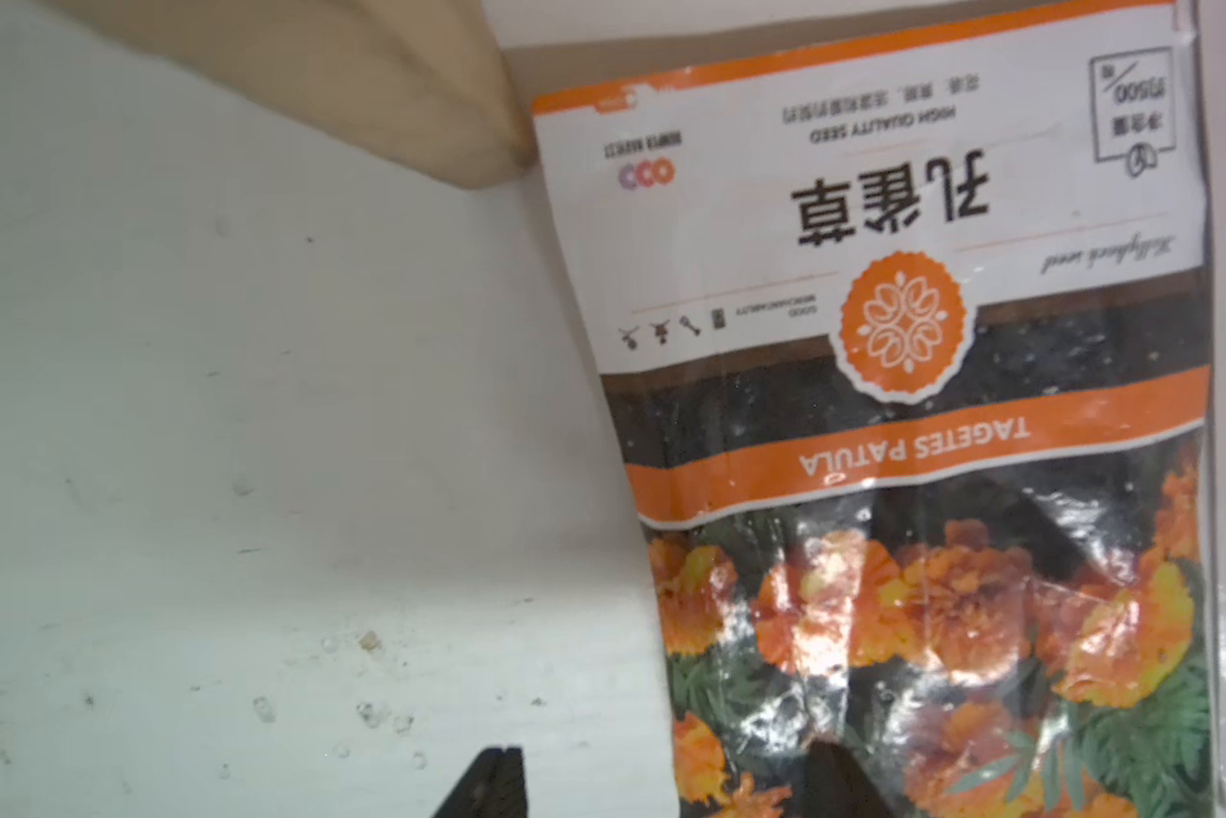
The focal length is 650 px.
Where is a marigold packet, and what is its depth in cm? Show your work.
Pixel: (881, 238)
Opposite edges: (649, 563), (1198, 465)
Apparent span = sqrt((1198 - 649)**2 + (563 - 465)**2) = 558 px
True span ~ 10.2 cm
Distance from the camera = focal length * true span / apparent span = 650 * 10.2 / 558 = 11.9 cm
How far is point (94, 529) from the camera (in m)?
0.13
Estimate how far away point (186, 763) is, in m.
0.14
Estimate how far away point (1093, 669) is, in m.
0.12
